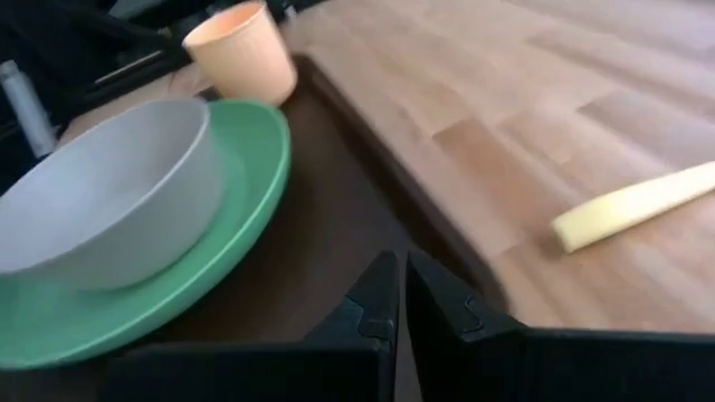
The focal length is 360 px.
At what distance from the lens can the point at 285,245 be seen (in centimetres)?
25.4

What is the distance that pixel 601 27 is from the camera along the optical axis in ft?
1.031

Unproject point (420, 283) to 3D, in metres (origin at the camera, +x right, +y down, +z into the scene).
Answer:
(0.012, 0.018, 0.079)

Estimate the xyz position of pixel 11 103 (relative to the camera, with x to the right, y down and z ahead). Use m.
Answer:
(-0.543, -0.147, 0.551)

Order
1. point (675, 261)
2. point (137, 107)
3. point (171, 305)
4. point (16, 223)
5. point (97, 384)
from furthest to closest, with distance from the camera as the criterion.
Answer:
point (137, 107), point (16, 223), point (97, 384), point (171, 305), point (675, 261)

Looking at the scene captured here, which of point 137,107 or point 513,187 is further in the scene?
point 137,107

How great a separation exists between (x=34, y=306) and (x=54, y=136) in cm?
43.3

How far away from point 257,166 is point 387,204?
4.91 inches

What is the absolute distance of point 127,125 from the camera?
0.309 m

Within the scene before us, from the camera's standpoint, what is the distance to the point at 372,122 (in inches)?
12.90

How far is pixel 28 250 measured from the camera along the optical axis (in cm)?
25.4

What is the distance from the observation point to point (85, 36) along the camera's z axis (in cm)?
63.9

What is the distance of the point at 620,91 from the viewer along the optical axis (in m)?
0.256

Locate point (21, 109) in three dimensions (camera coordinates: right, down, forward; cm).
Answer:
(-52.2, -13.5, 54.5)

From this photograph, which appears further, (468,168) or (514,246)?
(468,168)

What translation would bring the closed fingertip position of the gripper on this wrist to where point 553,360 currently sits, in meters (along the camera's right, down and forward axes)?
(0.008, -0.003, -0.075)

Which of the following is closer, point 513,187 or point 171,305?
point 171,305

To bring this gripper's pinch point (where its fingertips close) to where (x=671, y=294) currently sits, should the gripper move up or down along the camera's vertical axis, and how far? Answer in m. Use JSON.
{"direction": "down", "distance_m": 0.024}

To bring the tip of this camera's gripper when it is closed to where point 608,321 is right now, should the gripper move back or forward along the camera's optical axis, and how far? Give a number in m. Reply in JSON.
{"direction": "forward", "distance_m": 0.053}

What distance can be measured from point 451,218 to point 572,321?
86mm

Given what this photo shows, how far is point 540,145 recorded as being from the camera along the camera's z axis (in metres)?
0.245

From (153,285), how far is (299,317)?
0.118 meters

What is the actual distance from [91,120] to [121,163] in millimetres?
377

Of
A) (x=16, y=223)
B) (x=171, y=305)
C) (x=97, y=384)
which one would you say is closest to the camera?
(x=171, y=305)

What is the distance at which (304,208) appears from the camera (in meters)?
0.273

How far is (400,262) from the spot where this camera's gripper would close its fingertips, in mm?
97

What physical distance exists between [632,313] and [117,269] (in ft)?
0.912
